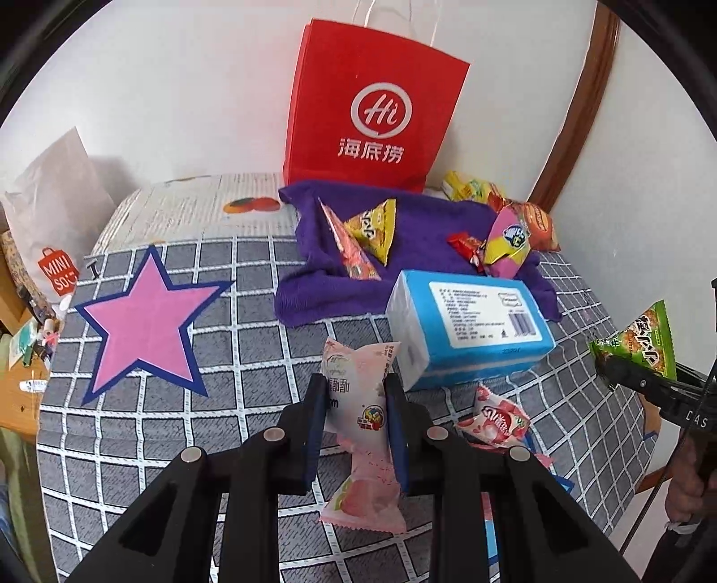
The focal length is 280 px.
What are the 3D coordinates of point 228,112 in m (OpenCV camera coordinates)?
(-0.203, -0.323, 0.327)

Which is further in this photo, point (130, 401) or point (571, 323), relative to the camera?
point (571, 323)

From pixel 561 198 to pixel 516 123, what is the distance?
0.896ft

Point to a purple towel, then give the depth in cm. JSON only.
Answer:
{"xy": [429, 224], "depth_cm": 40.4}

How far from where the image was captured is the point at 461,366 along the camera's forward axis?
0.203 meters

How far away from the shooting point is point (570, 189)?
1.761 feet

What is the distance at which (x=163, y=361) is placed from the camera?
18.9cm

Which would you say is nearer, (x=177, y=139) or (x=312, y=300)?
(x=312, y=300)

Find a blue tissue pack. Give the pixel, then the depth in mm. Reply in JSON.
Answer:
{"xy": [471, 327], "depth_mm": 206}

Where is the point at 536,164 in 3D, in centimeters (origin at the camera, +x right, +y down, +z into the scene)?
(50.4, -40.5, 55.6)

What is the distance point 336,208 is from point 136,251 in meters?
0.272

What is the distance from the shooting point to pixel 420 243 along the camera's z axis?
1.197 feet

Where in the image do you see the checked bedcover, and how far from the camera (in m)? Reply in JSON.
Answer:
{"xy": [179, 403], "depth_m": 0.171}

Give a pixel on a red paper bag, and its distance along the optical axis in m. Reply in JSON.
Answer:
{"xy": [371, 107], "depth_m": 0.288}

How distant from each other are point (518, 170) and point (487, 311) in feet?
1.963

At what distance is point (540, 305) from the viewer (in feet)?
1.036

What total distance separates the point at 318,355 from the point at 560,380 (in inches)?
11.56

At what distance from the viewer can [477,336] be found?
0.203 m

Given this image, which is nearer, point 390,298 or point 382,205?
point 390,298

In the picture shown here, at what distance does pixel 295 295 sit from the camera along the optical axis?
9.04 inches

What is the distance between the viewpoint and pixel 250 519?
43mm

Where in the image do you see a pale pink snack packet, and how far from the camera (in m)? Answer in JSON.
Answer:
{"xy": [358, 395], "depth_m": 0.111}
